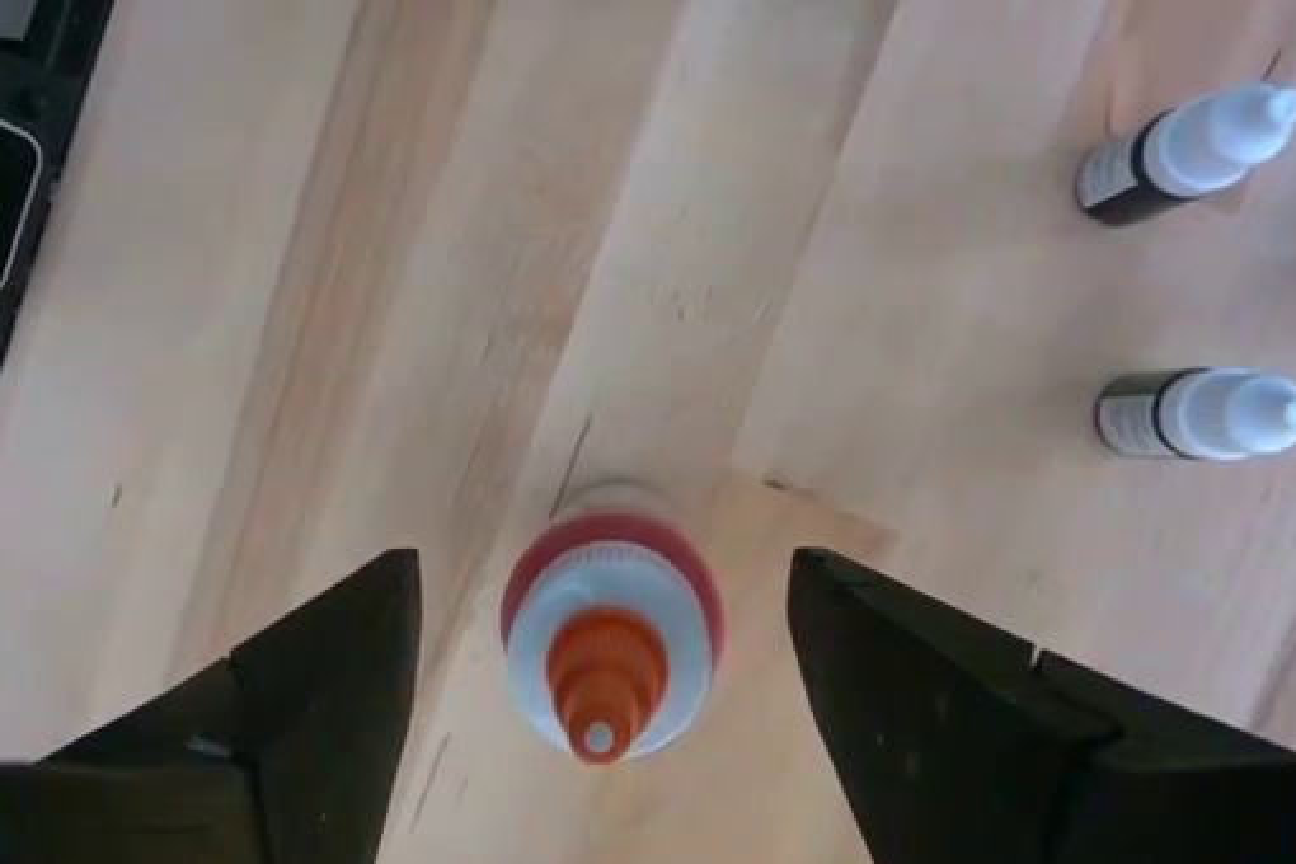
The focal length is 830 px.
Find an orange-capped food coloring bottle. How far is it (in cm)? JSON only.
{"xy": [606, 639], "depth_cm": 10.2}
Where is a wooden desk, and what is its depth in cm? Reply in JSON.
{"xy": [501, 232], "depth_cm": 20.3}
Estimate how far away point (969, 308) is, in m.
0.191
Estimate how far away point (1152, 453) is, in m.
0.175
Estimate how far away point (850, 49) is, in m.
0.192
